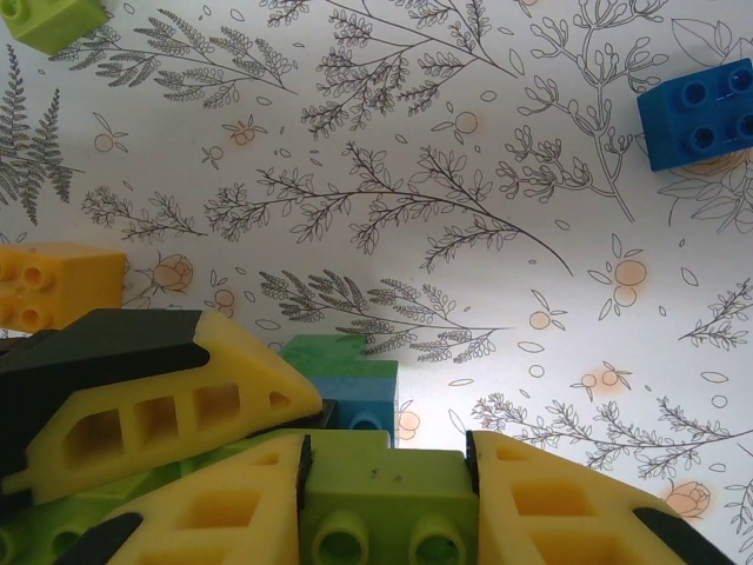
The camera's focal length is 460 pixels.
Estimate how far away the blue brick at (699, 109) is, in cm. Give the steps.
Physical span ≈ 3.1 cm
Opposite edges: (690, 75), (713, 157)
Span in the image = √((713 − 690)² + (157 − 75)²) = 85 px
Depth = focal length × physical span / span in the image = 460 × 3.1 / 85 = 16.8 cm
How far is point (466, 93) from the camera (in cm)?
19.0
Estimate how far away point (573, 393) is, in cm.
20.2
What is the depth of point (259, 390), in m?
0.11
